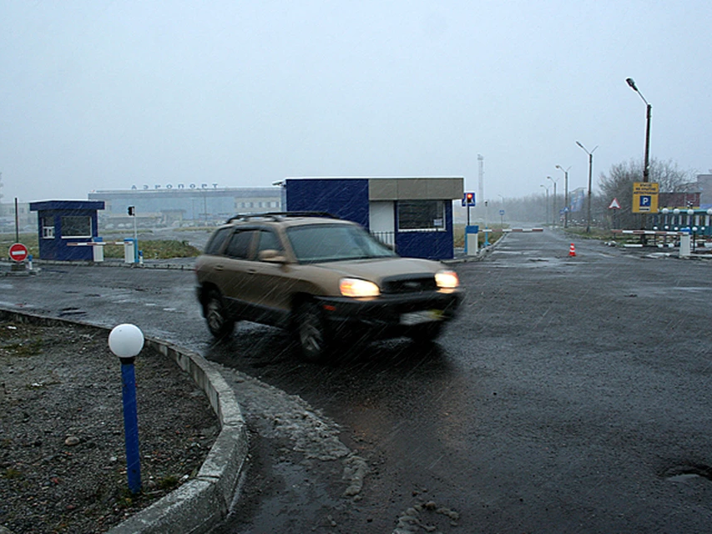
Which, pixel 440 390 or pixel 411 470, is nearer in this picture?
pixel 411 470

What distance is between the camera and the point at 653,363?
285 inches

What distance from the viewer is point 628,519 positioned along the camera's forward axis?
11.8 ft

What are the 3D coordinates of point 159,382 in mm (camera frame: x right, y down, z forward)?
(-2051, 1204, 6750)

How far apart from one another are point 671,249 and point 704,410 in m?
29.9

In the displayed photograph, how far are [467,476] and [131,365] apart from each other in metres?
2.24

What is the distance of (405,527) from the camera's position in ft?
11.7

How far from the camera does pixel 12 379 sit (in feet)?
22.6

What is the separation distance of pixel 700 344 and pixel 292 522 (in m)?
6.54

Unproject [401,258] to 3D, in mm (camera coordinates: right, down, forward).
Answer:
(613, -117, 8683)

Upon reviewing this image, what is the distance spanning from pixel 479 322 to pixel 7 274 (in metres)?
20.0

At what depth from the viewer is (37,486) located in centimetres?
404

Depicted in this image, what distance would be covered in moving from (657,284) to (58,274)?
65.7 feet

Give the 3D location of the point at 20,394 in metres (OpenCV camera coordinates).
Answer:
(-3.24, 1.23, 6.25)

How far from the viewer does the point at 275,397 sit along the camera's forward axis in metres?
6.26

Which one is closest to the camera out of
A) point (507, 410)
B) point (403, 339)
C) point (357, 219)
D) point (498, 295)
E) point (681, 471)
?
point (681, 471)

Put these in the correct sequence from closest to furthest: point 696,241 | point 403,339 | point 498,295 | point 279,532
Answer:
point 279,532 → point 403,339 → point 498,295 → point 696,241

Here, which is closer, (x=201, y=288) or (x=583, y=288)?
(x=201, y=288)

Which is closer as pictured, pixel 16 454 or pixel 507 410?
pixel 16 454

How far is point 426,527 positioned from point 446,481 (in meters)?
0.65

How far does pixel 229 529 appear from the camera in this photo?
3644 mm

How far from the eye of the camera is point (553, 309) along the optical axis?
11.6 m

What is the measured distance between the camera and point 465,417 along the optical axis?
18.0 ft
